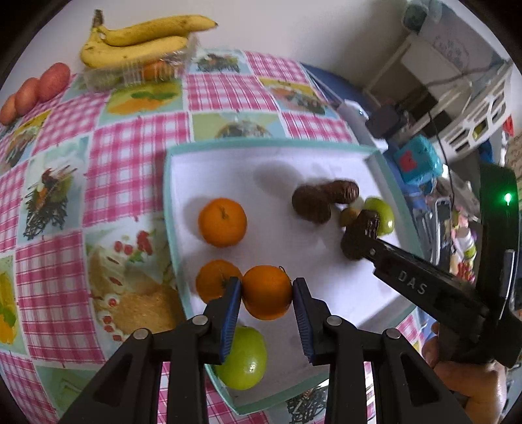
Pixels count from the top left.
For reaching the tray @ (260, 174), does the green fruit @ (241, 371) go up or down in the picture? up
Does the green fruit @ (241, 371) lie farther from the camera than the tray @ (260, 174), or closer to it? closer
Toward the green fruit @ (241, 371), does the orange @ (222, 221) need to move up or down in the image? down
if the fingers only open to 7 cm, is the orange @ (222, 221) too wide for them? no
